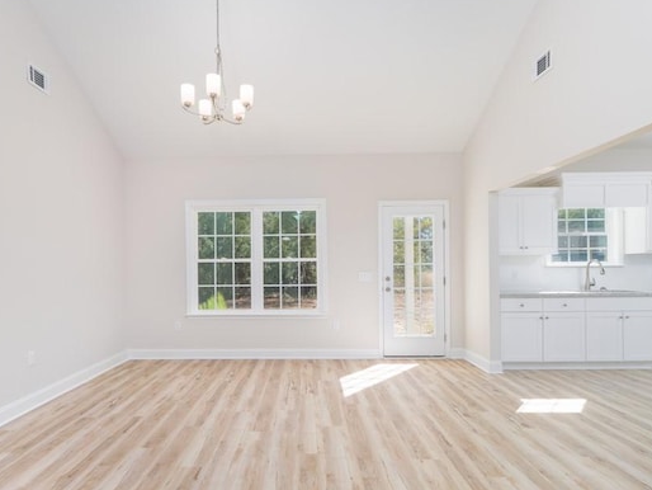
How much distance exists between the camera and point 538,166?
4.03 meters

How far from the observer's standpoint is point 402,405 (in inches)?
148

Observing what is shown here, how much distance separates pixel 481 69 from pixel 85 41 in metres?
4.27

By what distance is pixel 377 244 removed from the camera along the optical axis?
5755 mm

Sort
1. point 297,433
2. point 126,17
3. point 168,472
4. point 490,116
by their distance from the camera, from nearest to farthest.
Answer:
point 168,472
point 297,433
point 126,17
point 490,116

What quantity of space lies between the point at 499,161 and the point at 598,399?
2676 mm

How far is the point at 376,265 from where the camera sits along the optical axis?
226 inches

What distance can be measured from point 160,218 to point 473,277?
444 cm

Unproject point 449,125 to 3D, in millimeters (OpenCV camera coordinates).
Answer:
(1579, -1536, 5437)

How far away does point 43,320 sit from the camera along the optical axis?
12.4 feet

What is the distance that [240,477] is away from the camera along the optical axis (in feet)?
7.76

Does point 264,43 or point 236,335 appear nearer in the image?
point 264,43

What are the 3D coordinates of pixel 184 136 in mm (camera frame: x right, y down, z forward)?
(-1923, -1457, 5385)

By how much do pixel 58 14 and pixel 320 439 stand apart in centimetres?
463

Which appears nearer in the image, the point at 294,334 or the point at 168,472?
the point at 168,472

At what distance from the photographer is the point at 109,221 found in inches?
204

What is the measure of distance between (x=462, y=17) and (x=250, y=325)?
4.42 meters

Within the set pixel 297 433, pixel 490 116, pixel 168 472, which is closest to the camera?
pixel 168 472

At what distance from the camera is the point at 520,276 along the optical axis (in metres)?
5.85

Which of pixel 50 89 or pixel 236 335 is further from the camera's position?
pixel 236 335

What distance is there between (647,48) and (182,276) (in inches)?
208

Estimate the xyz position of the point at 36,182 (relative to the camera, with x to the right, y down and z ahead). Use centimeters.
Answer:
(-285, -62, 378)

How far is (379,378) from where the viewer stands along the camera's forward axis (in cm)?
467
